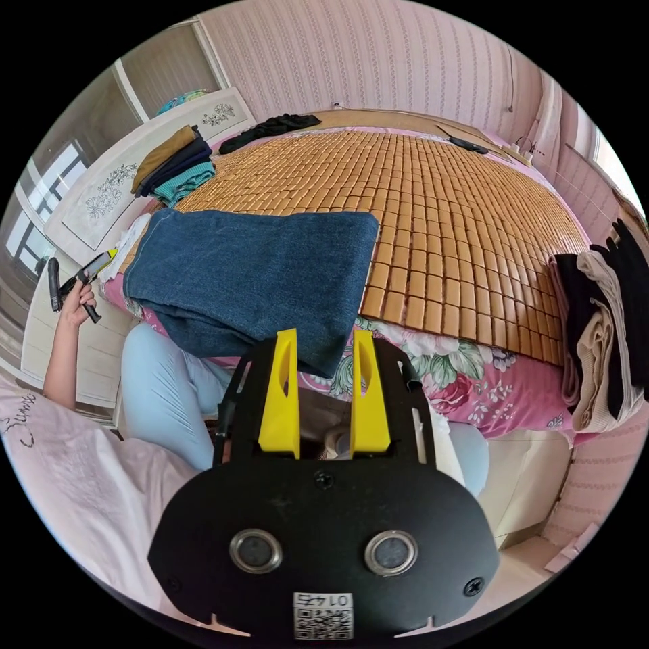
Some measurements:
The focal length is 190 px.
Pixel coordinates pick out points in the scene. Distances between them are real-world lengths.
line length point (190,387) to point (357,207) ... 55.5 centimeters.
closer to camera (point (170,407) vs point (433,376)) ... Point (433,376).
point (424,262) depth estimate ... 24.1 centimeters.
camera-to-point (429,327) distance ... 20.8 centimeters.
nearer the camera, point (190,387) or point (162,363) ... Point (162,363).
